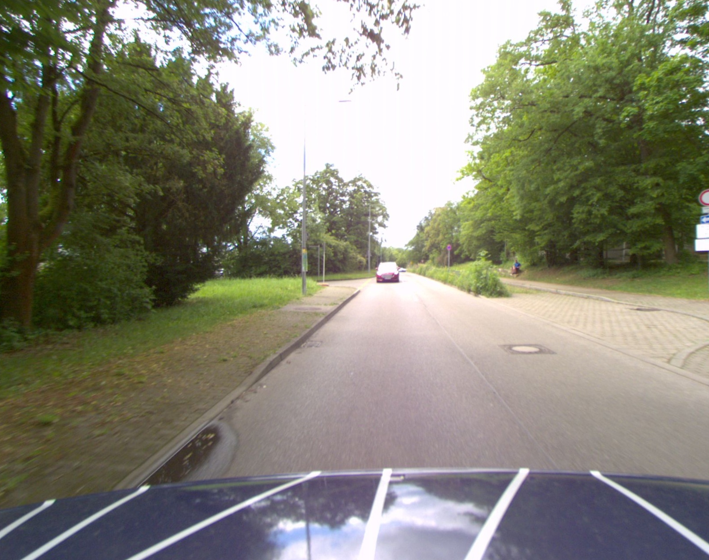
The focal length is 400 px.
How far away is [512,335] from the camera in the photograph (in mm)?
9022

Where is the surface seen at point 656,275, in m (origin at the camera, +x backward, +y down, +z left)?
(-18.88, -0.22, -15.09)

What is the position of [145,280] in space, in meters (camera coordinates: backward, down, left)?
(-12.39, 0.00, 6.02)

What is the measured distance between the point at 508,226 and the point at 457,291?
10880mm

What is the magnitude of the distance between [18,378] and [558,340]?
29.8 ft

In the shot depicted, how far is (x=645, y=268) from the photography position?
20716mm

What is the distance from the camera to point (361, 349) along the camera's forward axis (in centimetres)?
796

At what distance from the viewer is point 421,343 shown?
8.51 metres

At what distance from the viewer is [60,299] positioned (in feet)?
27.7

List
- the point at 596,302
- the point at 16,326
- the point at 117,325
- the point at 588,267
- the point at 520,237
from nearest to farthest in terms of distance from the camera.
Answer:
the point at 16,326
the point at 117,325
the point at 596,302
the point at 588,267
the point at 520,237

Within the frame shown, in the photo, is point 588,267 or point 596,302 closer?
point 596,302

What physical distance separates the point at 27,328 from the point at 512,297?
15755 millimetres

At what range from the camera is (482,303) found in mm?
15889

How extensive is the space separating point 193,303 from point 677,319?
15.3 metres

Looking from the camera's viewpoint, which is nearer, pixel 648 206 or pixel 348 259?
pixel 648 206

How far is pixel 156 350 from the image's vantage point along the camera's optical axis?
7.27m

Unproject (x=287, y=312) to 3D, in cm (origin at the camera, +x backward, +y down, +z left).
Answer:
(-1249, 98, 196)

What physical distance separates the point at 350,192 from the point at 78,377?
51.7 m

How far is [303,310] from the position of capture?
13137 millimetres

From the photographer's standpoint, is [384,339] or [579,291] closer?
[384,339]

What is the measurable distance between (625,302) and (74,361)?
16088mm

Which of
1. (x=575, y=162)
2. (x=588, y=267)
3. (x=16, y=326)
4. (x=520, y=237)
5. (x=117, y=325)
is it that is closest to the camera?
(x=16, y=326)

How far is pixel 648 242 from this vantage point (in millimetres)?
18073
